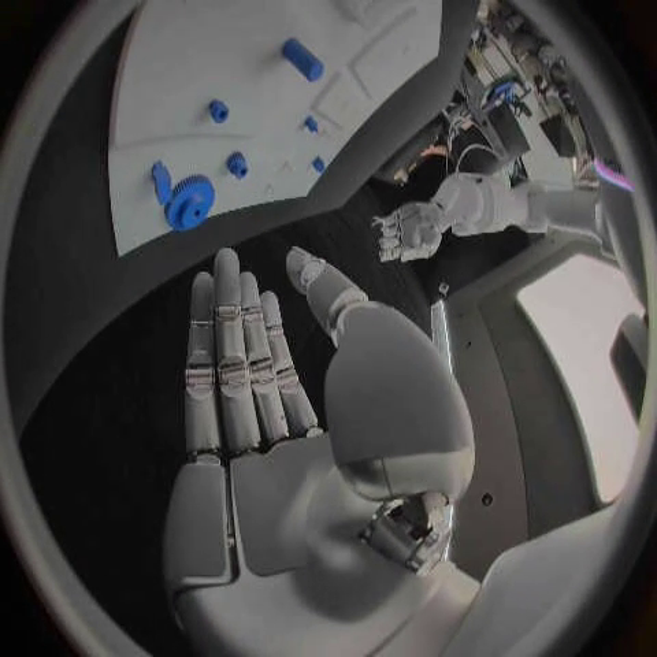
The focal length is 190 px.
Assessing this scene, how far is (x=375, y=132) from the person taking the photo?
347 millimetres

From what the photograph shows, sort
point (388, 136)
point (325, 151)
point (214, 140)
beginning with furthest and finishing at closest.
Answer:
point (388, 136) > point (325, 151) > point (214, 140)

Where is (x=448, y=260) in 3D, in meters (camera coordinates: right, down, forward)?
(1.901, -0.798, 2.362)

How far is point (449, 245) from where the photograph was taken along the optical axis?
224.5 cm

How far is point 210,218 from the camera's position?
0.723 feet

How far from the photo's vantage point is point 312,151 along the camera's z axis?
26.4 cm

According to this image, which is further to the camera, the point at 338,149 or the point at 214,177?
the point at 338,149

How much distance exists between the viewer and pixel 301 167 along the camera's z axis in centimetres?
28.6

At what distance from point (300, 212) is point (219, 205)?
319 mm

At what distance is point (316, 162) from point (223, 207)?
0.603 feet

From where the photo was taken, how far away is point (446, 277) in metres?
2.50

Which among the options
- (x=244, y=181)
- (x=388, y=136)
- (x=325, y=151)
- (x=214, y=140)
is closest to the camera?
(x=214, y=140)

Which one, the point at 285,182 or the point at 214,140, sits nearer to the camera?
the point at 214,140

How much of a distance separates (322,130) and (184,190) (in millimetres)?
216

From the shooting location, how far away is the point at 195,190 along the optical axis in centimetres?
14.1

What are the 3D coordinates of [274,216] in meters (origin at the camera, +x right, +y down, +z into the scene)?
(-0.109, -0.200, 0.386)

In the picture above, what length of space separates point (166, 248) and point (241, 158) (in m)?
0.14

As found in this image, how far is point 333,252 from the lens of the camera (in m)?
1.21

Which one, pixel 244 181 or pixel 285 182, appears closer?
pixel 244 181

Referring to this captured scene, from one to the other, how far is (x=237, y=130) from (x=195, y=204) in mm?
73

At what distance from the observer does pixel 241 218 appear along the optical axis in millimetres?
288

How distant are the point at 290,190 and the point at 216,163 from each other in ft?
0.67

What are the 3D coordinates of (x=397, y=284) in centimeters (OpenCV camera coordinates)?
(85.3, -38.8, 198.6)
